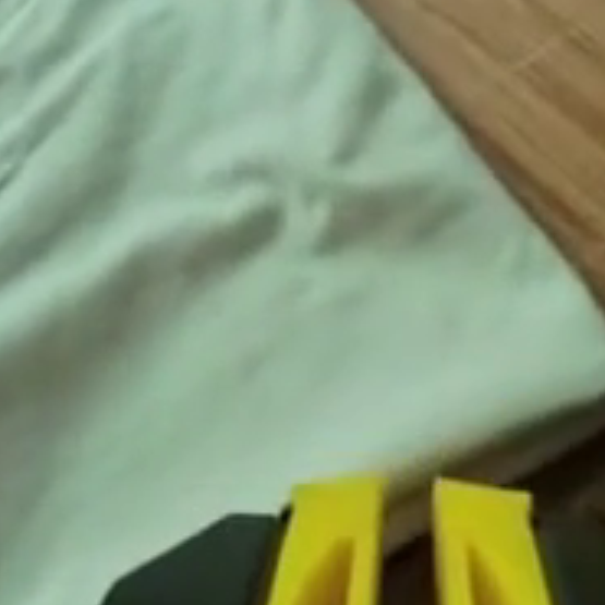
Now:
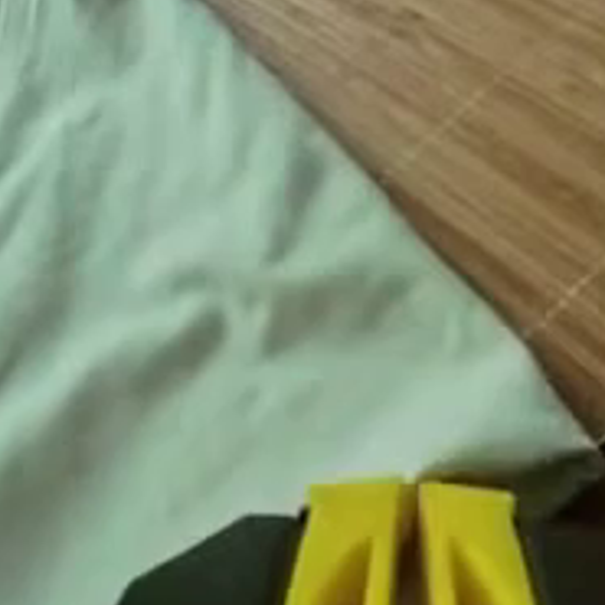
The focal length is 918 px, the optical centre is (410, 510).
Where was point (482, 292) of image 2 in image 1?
[539, 220]
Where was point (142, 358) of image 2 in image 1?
[194, 240]
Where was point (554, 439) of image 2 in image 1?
[597, 372]
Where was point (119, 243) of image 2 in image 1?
[180, 132]
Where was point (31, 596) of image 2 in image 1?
[55, 456]
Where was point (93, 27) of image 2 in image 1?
out of view
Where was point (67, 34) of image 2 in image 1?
out of view
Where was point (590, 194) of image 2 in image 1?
out of view
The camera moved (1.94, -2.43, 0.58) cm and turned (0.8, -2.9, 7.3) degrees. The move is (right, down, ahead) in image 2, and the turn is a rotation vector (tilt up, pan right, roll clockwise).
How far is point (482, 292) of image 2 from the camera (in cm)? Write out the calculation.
Match in image 1: (539, 220)
Lens distortion: too large to triangulate
Depth ≈ 24.7 cm
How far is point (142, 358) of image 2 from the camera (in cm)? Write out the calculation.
Match in image 1: (194, 240)
Lens distortion: too large to triangulate
Depth ≈ 26.4 cm
